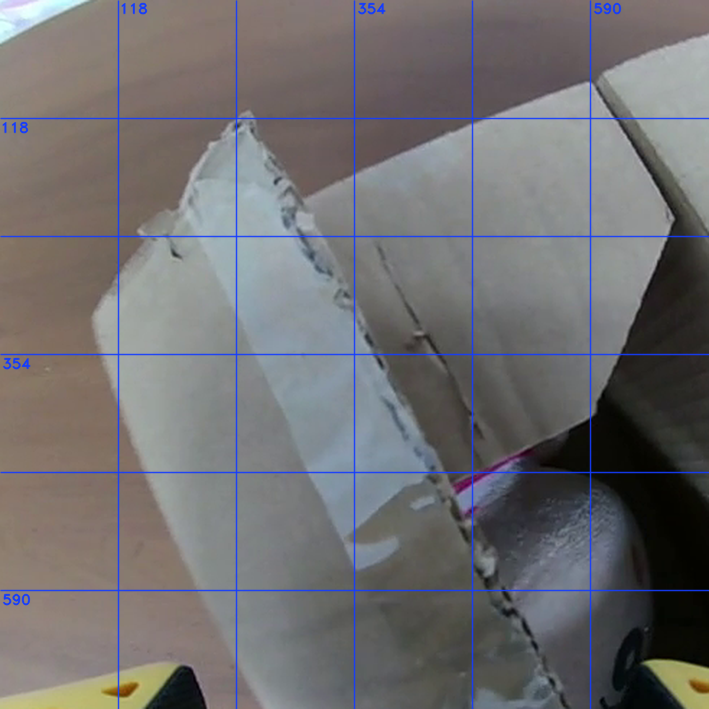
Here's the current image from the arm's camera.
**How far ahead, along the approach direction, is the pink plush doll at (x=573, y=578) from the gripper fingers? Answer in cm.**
6.8 cm

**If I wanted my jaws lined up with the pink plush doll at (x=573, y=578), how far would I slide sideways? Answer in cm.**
Right 4.4 cm

